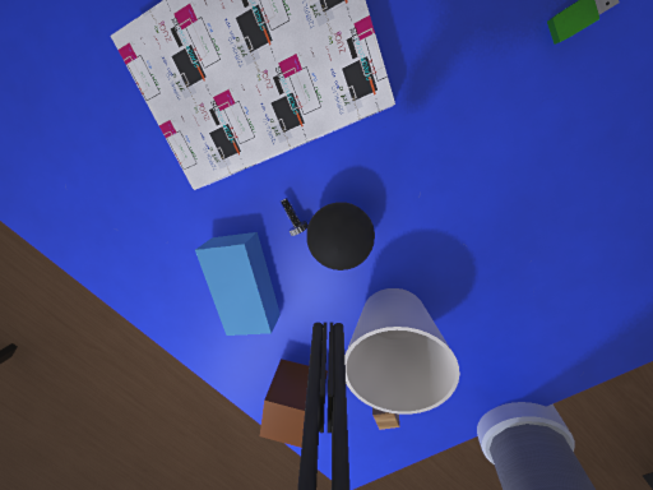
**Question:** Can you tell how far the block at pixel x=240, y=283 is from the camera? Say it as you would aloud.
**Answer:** Two hundred seventy-six millimetres

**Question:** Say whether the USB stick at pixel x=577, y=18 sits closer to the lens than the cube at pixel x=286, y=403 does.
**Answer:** Yep

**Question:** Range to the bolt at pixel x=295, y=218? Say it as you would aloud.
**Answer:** Two hundred sixty-three millimetres

